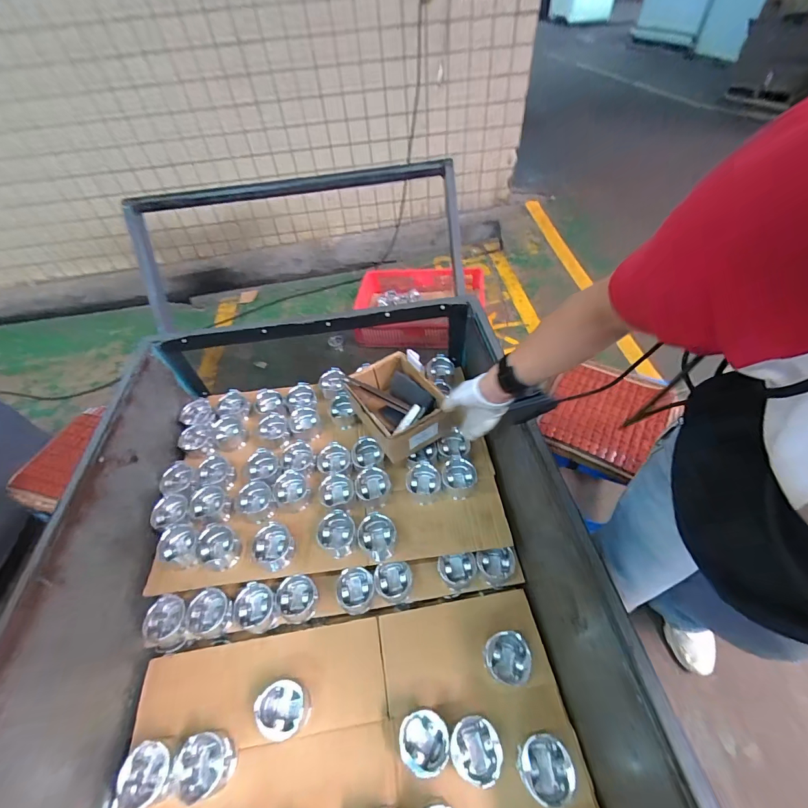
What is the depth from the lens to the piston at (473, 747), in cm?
53.9
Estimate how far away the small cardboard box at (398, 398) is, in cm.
78.0
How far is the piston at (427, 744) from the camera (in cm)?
54.8
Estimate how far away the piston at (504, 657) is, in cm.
61.0
